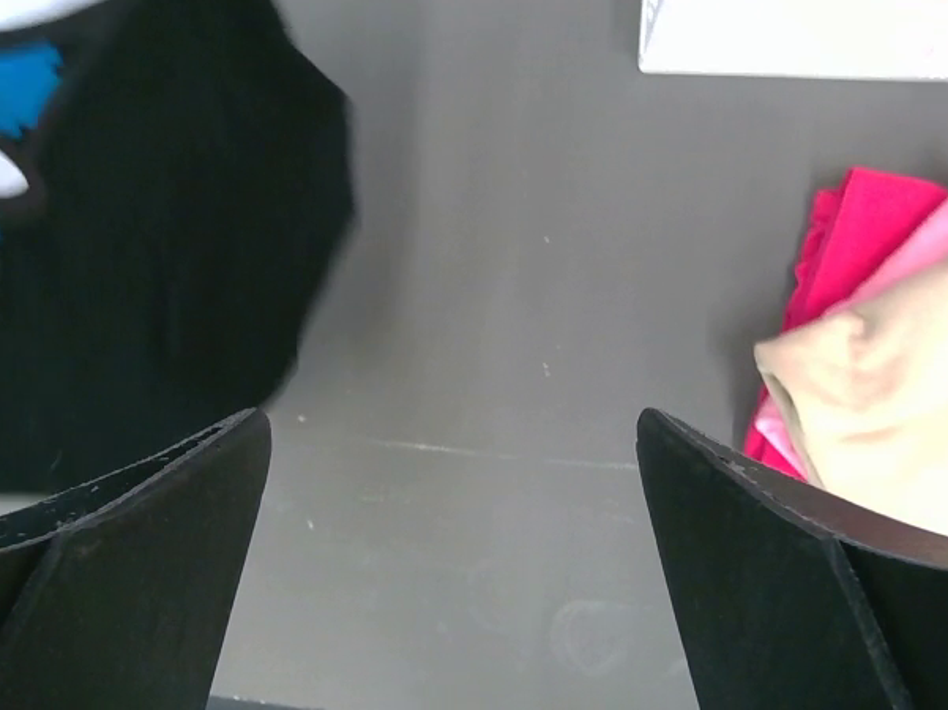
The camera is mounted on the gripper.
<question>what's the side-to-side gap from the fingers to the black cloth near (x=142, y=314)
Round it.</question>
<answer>21 centimetres left</answer>
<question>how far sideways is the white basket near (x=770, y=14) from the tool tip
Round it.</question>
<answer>18 centimetres right</answer>
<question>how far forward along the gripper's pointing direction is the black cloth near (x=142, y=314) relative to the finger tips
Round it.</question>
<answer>Roughly 19 centimetres</answer>
